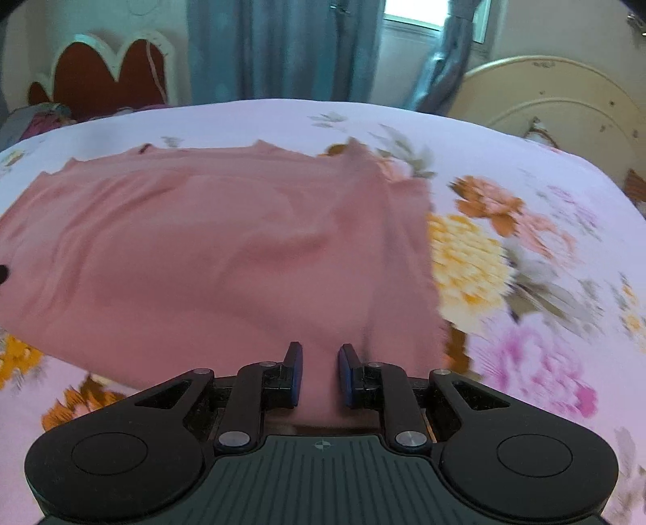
<question>Along the viewing direction, how far away is the spot at <106, 380>?</question>
<answer>13.2 cm</answer>
<question>Say the depth of the spot at <309, 52>.</question>
<answer>97.7 cm</answer>
<question>how far away is the spot at <231, 208> from the camera in this shot</question>
<answer>22.4 cm</answer>
<question>Need depth of the spot at <210, 177> from the camera.</question>
<answer>26.1 cm</answer>
<question>From where the camera stands, is the spot at <205, 364> or the spot at <471, 43> closer?</question>
<answer>the spot at <205, 364></answer>
<question>Let me know the depth of the spot at <478, 132>.</question>
<answer>43.9 cm</answer>
<question>Q: distance between the spot at <106, 380> and the spot at <210, 177>?</question>
<answer>20.2 cm</answer>
<question>How far off is the spot at <205, 364> from the spot at <231, 208>?</question>
<answer>13.3 cm</answer>
